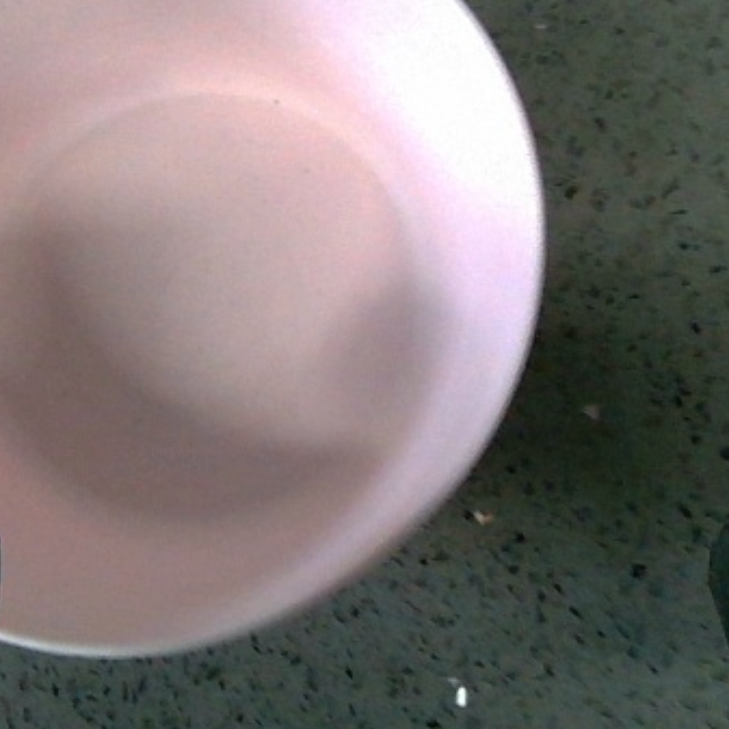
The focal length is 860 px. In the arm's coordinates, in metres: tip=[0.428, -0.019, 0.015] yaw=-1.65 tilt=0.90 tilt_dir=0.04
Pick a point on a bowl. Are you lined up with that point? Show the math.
Bowl: pixel (146, 258)
Where the gripper would land, going straight down: (359, 557)
Error right in the picture ≈ -0.043 m
Error up in the picture ≈ 0.060 m
Picture right, in the arm's axes = (cos(yaw), sin(yaw)) = (cos(-1.65), sin(-1.65)) = (-0.079, -0.997)
Picture up, in the arm's axes = (-sin(yaw), cos(yaw)) = (0.997, -0.079)
Move = error right × picture right + error up × picture up = -0.043 × (-0.079, -0.997) + 0.060 × (0.997, -0.079) = (0.063, 0.038) m
Target = tip + move = (0.428, -0.019) + (0.063, 0.038) = (0.491, 0.019) m
Length of the move = √(0.063² + 0.038²) = 0.074 m
Lined up (within 0.02 m)? 0.074 ≥ 0.02, so no
